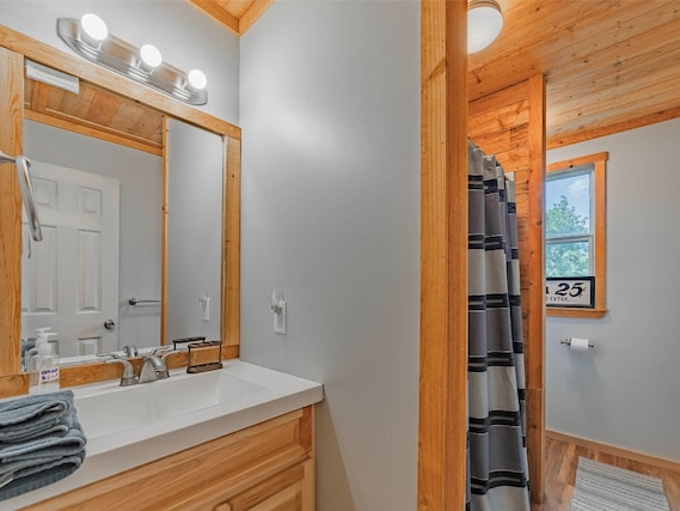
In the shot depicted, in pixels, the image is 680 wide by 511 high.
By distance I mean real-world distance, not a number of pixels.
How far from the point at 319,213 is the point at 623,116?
103 inches

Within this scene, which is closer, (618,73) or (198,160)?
(198,160)

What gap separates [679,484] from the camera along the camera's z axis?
7.20ft

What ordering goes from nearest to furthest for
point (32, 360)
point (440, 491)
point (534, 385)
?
point (440, 491)
point (32, 360)
point (534, 385)

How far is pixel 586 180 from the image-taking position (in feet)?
9.29

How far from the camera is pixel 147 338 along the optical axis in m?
1.46

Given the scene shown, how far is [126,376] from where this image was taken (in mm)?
1295

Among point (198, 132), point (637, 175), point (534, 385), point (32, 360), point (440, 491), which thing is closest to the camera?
point (440, 491)

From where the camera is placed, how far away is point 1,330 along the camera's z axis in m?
1.06

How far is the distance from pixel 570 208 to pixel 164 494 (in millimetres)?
3247

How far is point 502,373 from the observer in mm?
1620

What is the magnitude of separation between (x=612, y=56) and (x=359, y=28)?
1.59m

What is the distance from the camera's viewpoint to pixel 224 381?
1471mm

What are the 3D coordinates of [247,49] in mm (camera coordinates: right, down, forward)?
(-446, -997, 1701)

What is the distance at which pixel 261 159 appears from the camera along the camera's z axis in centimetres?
160

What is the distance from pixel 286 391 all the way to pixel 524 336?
4.93ft

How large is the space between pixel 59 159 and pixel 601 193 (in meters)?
3.34

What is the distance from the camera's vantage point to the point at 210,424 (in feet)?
3.19

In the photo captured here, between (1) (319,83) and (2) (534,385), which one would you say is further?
(2) (534,385)

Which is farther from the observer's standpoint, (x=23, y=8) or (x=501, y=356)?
(x=501, y=356)

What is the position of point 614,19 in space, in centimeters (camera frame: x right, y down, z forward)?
(128, -110, 162)

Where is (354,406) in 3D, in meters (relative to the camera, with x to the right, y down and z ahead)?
(0.05, 0.51, 1.18)

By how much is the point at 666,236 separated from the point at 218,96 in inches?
118
